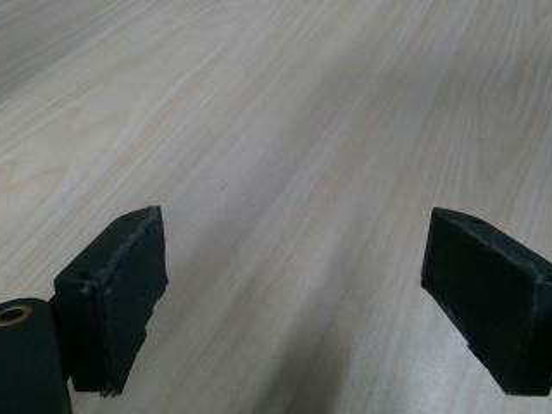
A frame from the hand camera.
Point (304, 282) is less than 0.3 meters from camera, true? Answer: yes
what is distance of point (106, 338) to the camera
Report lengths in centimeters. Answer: 6.6 centimeters
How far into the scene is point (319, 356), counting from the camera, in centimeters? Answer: 13.0 centimeters
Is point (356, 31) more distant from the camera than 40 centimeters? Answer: no
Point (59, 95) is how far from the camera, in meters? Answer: 0.187 meters
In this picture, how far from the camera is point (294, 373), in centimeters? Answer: 12.6 centimeters
